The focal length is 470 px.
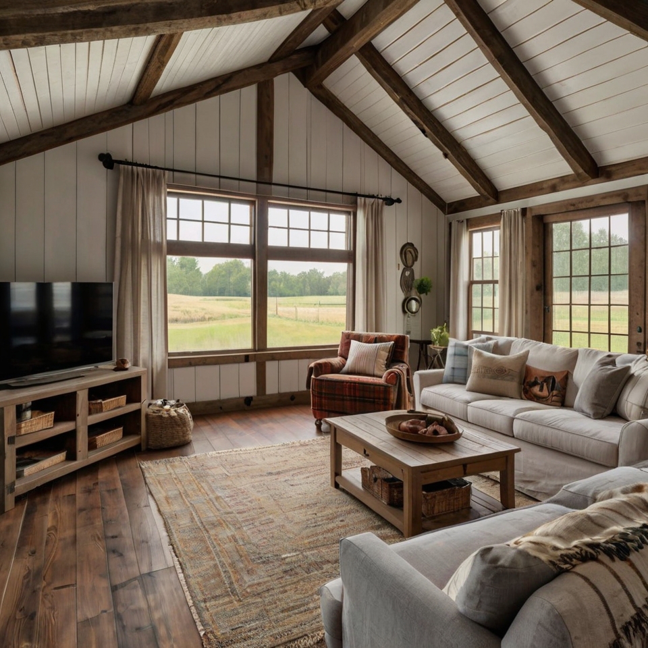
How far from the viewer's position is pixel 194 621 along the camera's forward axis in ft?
6.00

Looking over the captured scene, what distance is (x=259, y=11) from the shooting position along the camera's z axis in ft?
7.94

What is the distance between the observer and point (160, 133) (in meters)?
4.74

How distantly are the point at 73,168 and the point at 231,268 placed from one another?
177 cm

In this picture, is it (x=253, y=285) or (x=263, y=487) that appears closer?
(x=263, y=487)

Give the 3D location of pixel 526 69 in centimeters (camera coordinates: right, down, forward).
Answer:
(178, -224, 414)

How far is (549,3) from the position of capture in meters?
3.50

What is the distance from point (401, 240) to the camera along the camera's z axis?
6316 millimetres

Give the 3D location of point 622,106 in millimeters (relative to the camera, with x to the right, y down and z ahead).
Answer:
(2511, -1830, 3953)

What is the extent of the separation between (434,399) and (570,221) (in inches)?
105

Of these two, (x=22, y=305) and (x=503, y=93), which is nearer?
(x=22, y=305)

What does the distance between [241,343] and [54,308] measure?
2.15 meters

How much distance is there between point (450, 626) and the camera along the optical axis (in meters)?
0.96

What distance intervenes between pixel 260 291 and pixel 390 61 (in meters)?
2.78

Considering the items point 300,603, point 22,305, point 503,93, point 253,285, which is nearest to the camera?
point 300,603

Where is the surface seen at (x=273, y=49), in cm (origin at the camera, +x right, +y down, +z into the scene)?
(-51, -276, 473)

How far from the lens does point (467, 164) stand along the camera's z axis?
18.0 ft

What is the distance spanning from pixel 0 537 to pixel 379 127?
5381 mm

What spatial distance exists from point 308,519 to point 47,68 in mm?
3116

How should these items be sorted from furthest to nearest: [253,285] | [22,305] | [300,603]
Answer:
[253,285]
[22,305]
[300,603]

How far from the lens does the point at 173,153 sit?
4820 mm

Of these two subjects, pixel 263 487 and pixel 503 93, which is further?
pixel 503 93

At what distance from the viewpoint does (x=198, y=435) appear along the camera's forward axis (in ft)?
14.2
